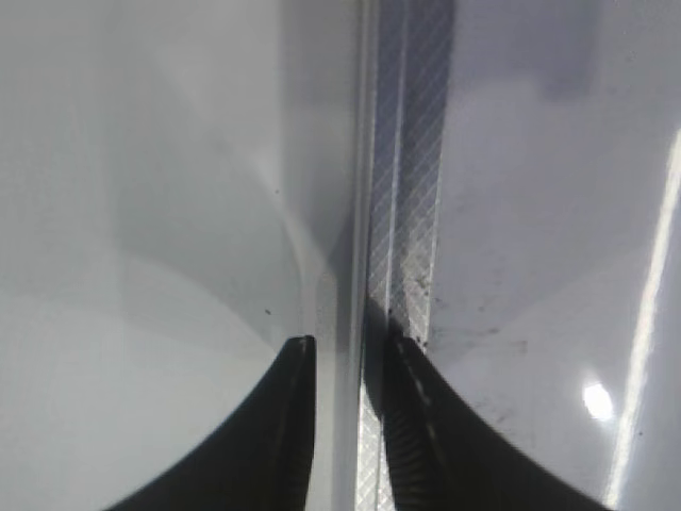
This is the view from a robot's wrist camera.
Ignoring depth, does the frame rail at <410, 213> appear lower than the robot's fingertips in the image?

no

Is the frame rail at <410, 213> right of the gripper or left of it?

right

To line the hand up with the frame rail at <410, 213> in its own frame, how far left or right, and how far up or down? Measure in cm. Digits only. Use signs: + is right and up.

1.2, 4.1

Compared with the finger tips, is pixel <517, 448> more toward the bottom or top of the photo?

bottom

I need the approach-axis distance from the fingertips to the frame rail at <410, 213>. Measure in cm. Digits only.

0.7

